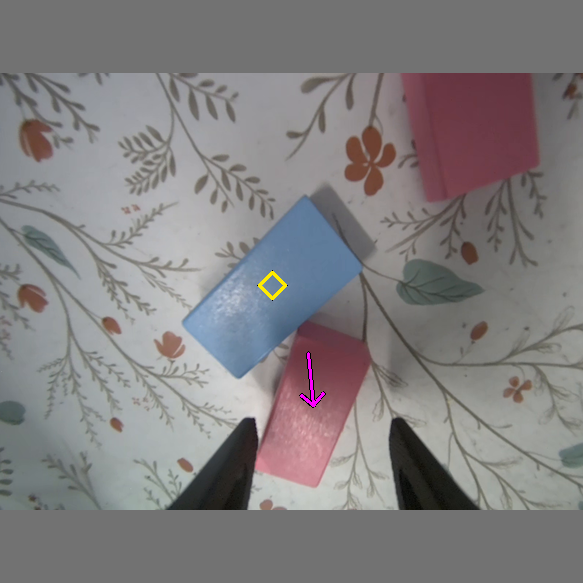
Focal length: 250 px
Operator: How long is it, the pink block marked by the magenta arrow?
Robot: 6.1 cm
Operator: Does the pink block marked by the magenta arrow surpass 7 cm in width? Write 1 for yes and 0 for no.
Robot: 0
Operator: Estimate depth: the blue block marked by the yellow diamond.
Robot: 8.1 cm
